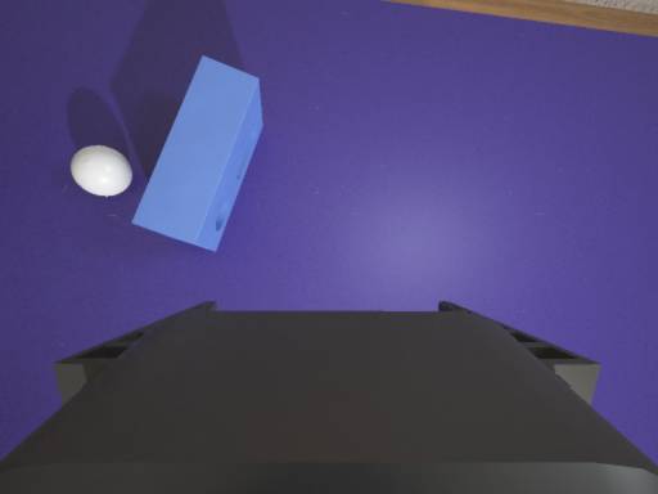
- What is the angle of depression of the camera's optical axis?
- around 78°
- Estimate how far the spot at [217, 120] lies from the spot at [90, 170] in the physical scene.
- around 4.2 in
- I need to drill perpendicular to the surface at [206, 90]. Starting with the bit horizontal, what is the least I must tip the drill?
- around 90°
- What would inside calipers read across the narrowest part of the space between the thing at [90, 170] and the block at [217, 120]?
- around 1.6 in
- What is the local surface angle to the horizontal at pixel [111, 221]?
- around 0°
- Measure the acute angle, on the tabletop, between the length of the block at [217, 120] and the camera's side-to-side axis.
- around 72°
